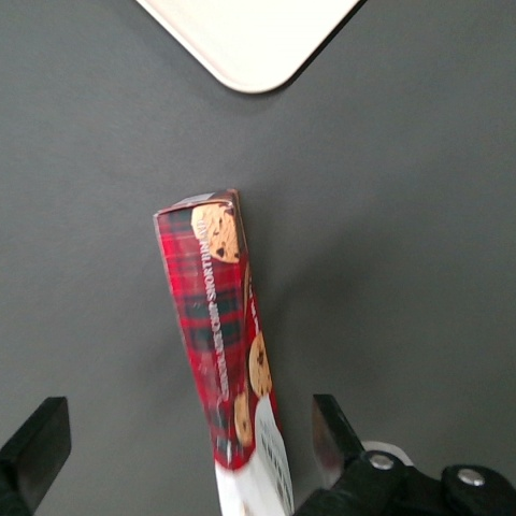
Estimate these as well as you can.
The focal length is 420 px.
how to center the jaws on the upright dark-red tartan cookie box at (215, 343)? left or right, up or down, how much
1.1 cm to the right; 0.0 cm up
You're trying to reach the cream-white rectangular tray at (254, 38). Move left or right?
right
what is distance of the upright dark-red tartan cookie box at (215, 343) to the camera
about 22.2 cm
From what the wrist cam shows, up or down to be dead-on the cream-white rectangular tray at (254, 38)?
up
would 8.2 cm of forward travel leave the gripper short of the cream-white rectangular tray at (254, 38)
yes
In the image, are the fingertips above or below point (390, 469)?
above
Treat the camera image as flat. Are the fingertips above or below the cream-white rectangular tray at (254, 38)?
below
